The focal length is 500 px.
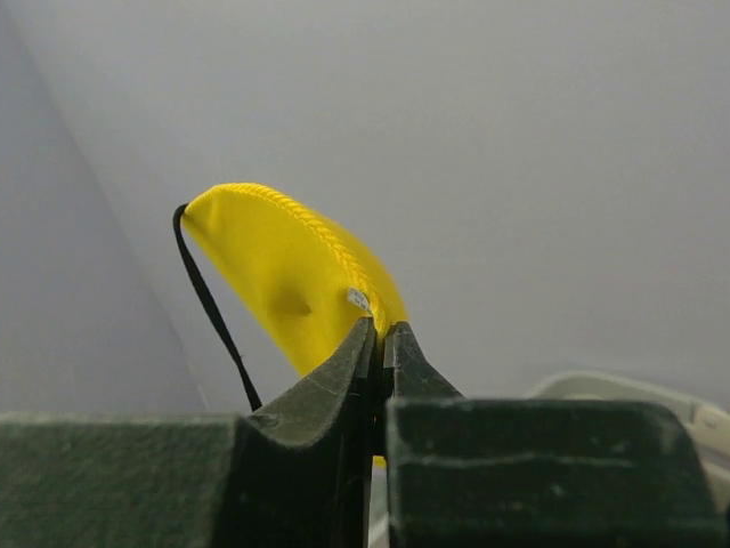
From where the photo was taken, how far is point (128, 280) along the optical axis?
0.751 m

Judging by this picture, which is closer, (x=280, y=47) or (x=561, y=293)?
(x=561, y=293)

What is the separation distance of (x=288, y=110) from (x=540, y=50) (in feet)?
0.811

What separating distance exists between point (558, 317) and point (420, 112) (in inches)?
8.43

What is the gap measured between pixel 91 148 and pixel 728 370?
0.770 meters

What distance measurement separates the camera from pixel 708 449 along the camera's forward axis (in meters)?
0.380

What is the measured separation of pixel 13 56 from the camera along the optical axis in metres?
0.630

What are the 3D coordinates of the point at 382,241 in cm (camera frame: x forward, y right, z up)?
(49.6, 1.9, 3.3)

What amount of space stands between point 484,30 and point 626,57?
10.2 cm

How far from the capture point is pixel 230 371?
2.541 feet

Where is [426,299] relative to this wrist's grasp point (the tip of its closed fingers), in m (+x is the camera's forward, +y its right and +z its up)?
(0.349, 0.056, -0.008)

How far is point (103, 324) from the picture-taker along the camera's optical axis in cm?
72.2

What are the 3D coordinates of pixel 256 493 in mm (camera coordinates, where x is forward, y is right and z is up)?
(38, -8, -16)

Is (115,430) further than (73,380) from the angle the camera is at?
No

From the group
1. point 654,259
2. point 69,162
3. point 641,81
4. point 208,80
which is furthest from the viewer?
point 69,162

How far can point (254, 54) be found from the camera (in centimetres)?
47.8

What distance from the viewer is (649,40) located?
30.1 centimetres

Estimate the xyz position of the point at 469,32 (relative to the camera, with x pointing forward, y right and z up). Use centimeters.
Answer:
(36.1, 7.8, 18.0)

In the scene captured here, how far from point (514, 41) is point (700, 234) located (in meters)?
0.191

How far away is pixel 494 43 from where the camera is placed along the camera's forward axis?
355 millimetres

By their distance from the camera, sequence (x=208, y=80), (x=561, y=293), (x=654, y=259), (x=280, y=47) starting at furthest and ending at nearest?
(x=208, y=80)
(x=280, y=47)
(x=561, y=293)
(x=654, y=259)

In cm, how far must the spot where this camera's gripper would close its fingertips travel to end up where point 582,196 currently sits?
28.1

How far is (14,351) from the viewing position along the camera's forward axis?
2.081ft

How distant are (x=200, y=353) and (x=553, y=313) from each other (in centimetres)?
57.5

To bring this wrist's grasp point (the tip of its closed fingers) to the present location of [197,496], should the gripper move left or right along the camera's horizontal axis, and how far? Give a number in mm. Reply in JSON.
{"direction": "left", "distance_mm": 16}

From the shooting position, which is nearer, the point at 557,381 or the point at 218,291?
the point at 557,381

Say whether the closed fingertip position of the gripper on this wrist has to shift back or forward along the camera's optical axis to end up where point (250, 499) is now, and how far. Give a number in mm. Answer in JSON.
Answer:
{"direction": "back", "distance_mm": 112}
